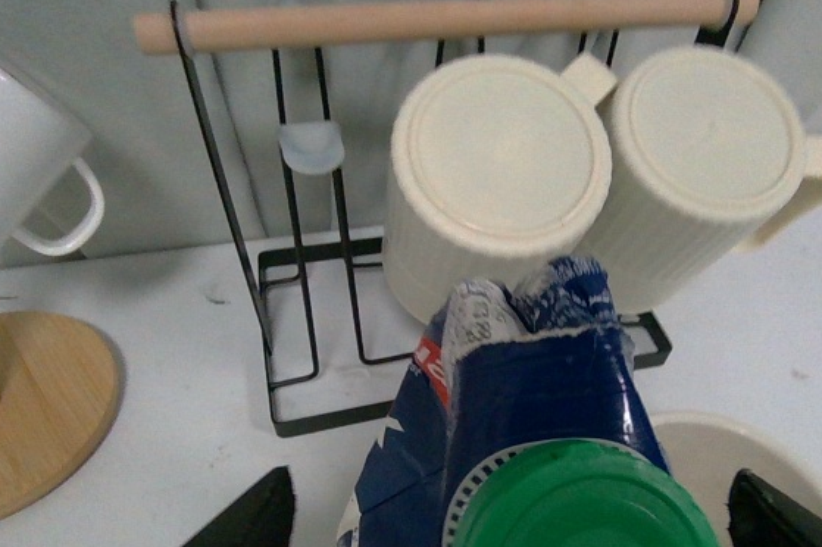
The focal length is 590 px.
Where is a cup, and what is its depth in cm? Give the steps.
Pixel: (719, 165)
Endpoints: (628, 77), (743, 246)
Apparent span = √((743 - 628)² + (246 - 77)²) = 204 px
Physical span ≈ 7.8 cm
Distance = focal length · physical span / apparent span = 590 · 7.8 / 204 = 22.6 cm
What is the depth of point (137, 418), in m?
0.302
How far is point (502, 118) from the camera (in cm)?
19.6
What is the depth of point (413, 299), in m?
0.248
